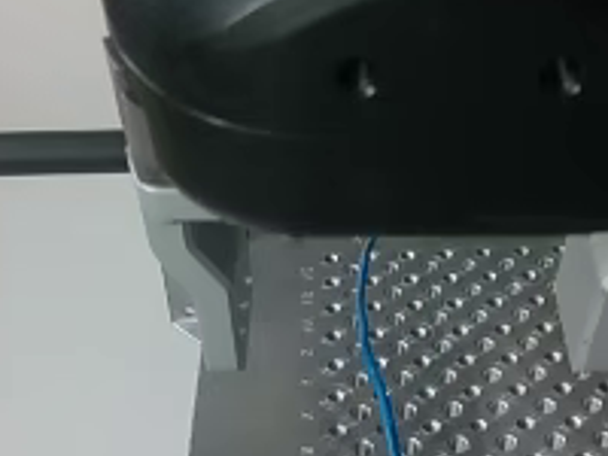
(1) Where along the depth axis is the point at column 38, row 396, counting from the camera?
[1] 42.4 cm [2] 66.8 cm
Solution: 1
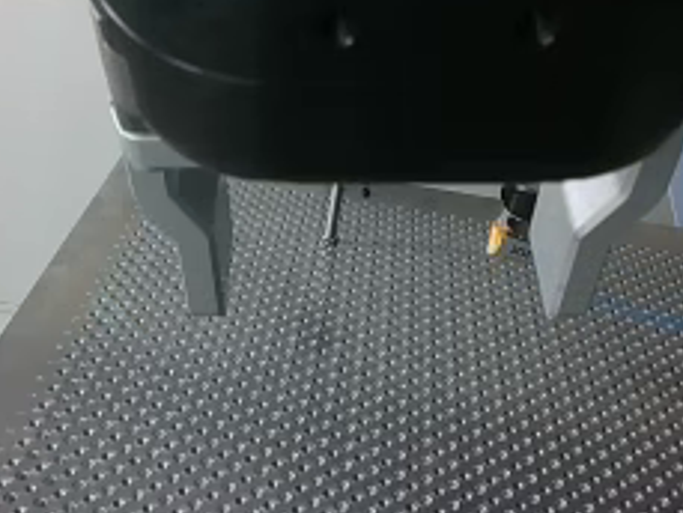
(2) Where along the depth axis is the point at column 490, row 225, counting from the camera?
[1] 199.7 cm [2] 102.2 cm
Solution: 2
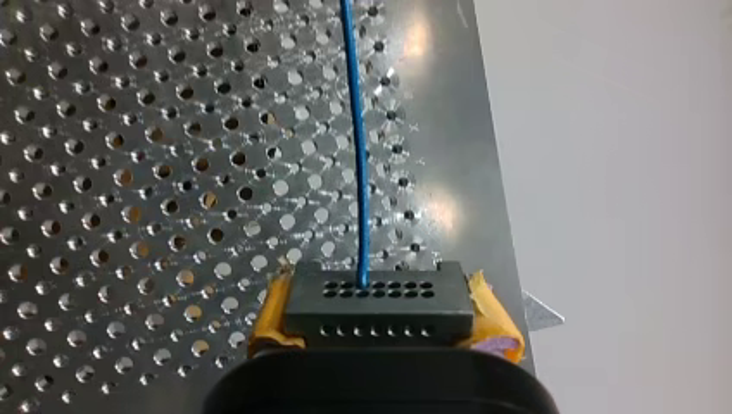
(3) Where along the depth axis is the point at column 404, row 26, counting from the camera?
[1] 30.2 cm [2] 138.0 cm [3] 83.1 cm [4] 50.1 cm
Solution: 1
